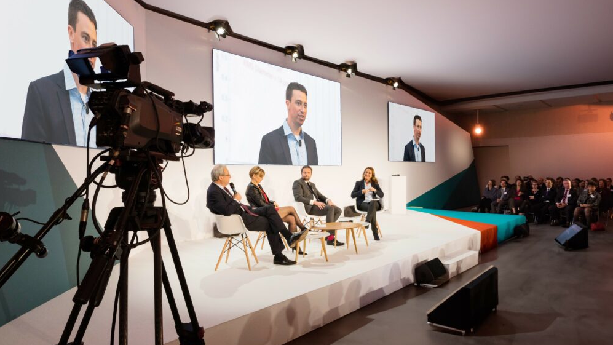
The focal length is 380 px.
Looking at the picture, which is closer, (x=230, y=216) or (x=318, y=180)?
(x=230, y=216)

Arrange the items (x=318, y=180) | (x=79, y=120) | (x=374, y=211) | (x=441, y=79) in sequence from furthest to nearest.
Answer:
(x=441, y=79)
(x=318, y=180)
(x=374, y=211)
(x=79, y=120)

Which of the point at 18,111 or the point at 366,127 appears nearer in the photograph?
the point at 18,111

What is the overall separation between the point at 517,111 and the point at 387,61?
23.2ft

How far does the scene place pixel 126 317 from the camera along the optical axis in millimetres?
1272

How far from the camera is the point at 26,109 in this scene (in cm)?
241

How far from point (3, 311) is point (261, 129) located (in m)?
4.29

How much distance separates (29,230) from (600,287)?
5.11 meters

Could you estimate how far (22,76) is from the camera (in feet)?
7.77

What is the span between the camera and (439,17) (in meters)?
5.35

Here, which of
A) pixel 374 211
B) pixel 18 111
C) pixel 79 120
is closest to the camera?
pixel 18 111

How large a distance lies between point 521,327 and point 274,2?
433 centimetres

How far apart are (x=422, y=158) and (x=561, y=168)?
483 centimetres

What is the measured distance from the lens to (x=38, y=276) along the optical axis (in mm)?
2507

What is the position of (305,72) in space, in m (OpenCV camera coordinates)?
(-0.02, -1.82, 6.95)

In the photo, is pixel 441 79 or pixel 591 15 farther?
pixel 441 79

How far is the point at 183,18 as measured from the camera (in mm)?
5121

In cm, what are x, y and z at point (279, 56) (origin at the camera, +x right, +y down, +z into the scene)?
(-46, -196, 650)

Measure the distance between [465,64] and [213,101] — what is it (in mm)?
5249

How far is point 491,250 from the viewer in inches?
239

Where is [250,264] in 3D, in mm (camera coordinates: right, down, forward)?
(-533, 877, 3648)

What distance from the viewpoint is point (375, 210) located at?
516 cm

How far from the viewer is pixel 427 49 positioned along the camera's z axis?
6807 mm
